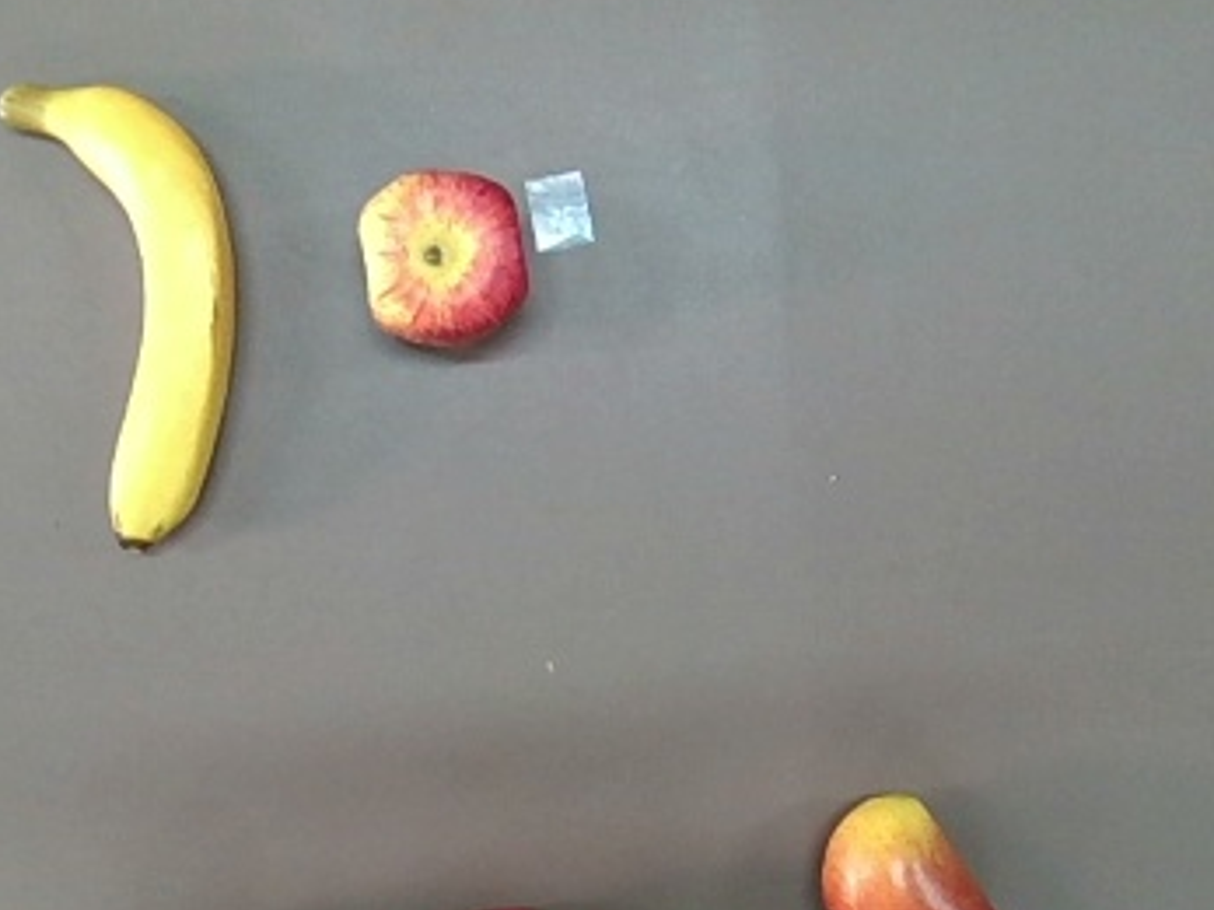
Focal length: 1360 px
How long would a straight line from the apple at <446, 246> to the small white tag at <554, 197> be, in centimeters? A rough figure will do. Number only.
8

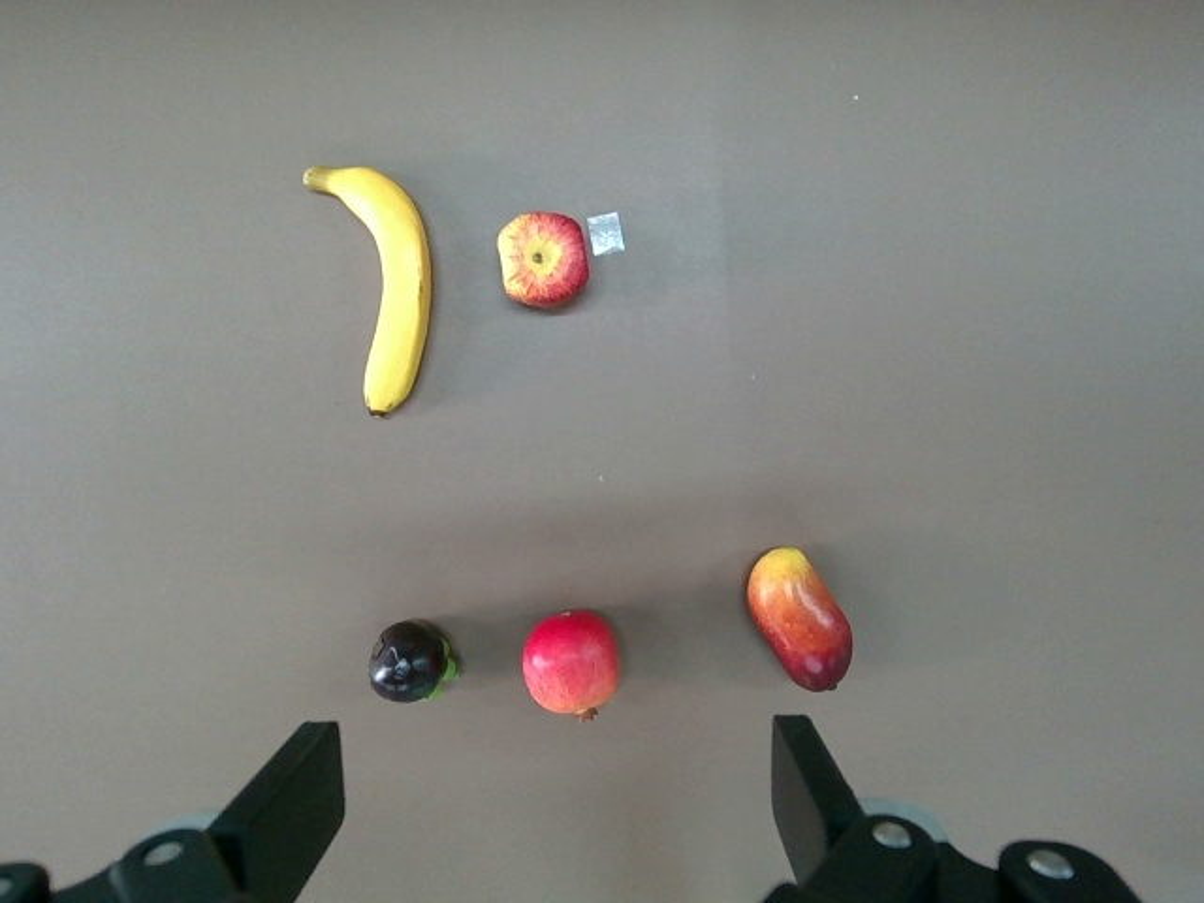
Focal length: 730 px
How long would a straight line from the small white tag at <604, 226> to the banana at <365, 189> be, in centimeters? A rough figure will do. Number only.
18

